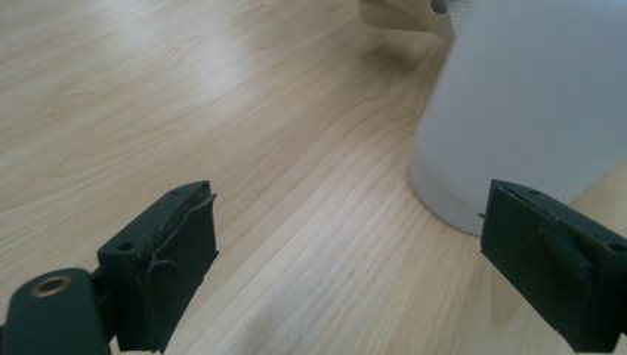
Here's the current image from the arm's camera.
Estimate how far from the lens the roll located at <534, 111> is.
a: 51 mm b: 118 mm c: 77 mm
b
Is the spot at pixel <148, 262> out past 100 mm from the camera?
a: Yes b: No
b
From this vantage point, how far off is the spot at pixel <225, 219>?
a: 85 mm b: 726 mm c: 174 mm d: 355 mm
c
